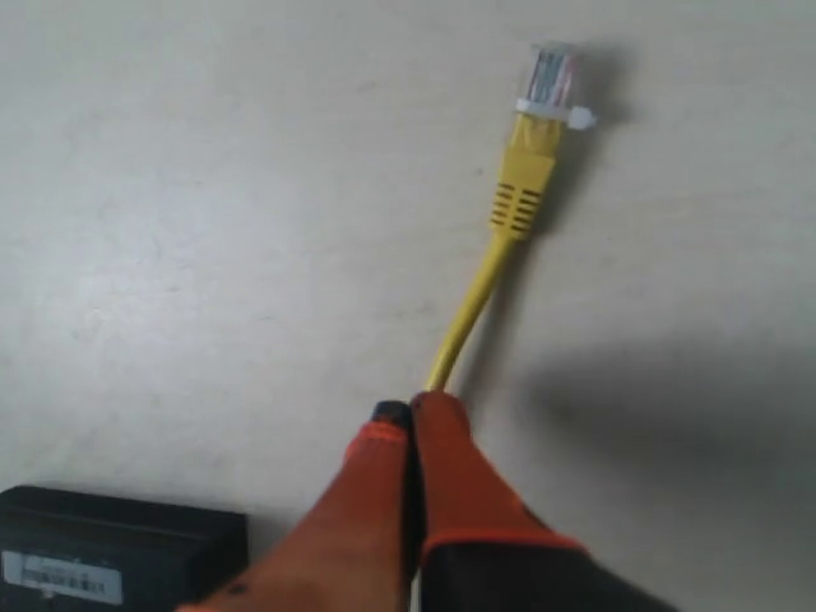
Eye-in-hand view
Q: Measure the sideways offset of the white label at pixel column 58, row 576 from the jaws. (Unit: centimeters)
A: left by 8.8 centimetres
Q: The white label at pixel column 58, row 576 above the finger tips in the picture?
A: no
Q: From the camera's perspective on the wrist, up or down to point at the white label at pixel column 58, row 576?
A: down
